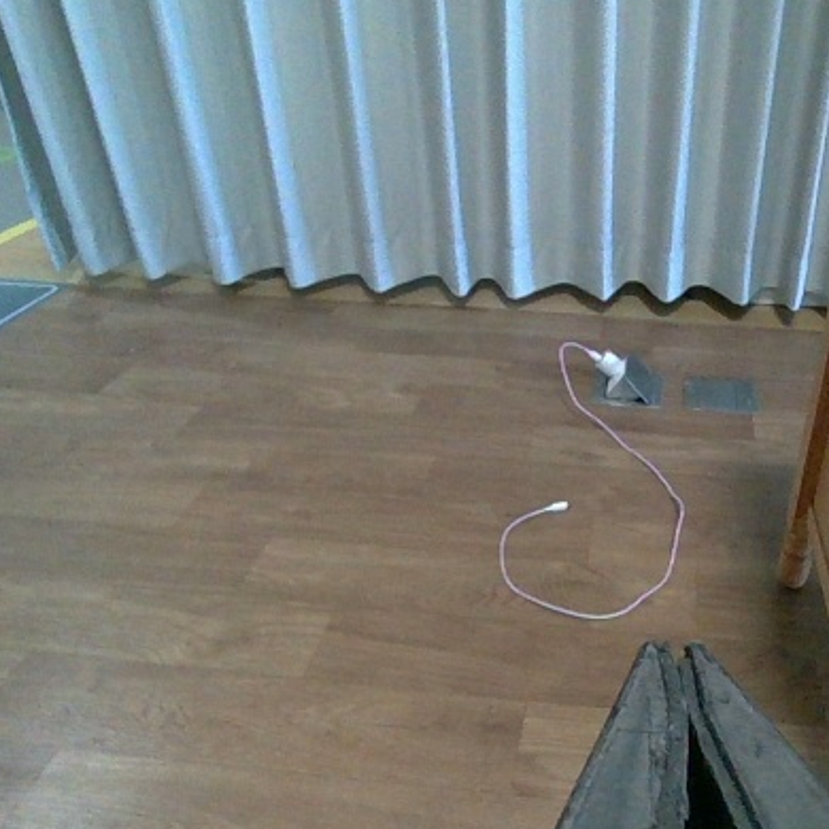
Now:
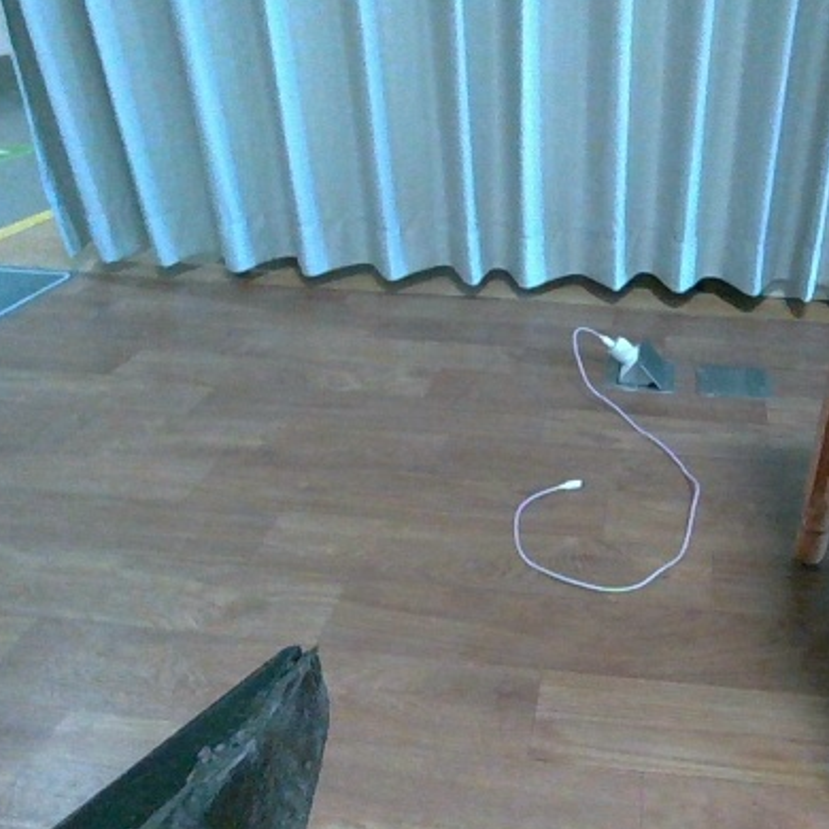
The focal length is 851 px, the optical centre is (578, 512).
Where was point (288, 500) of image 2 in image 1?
[275, 526]
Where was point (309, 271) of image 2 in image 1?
[296, 282]
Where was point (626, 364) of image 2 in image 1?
[613, 378]
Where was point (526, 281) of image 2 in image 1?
[513, 291]
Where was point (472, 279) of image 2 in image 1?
[460, 289]
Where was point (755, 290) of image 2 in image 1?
[743, 299]
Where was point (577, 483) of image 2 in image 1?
[563, 505]
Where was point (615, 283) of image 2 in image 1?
[603, 293]
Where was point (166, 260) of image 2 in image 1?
[153, 272]
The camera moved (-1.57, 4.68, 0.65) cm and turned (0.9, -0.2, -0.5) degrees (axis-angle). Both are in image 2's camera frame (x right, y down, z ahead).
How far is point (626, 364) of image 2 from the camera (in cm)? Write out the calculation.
Same point in image 1: (613, 378)
Lens distortion: small
Corrected for the turn = (613, 378) rotated by (-0.9, 0.2, 0.5) degrees = (617, 392)
Disparity in y = 392 - 364 = 28 px
Pixels from centre = 392 - 512 = -120 px
Depth = (focal length * move down - pixels from centre * move ahead) / disparity = (851 * 4.68 - (-120) * 0.65) / 28 = (3982.68 - (-78)) / 28 = 4060.68 / 28 = 145.0 cm
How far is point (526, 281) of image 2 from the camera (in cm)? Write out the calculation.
Same point in image 1: (513, 291)
Lens distortion: small
Corrected for the turn = (513, 291) rotated by (-0.9, 0.2, 0.5) degrees = (518, 305)
Disparity in y = 305 - 281 = 24 px
Pixels from centre = 305 - 512 = -207 px
Depth = (focal length * move down - pixels from centre * move ahead) / disparity = (851 * 4.68 - (-207) * 0.65) / 24 = (3982.68 - (-134.55)) / 24 = 4117.23 / 24 = 171.6 cm
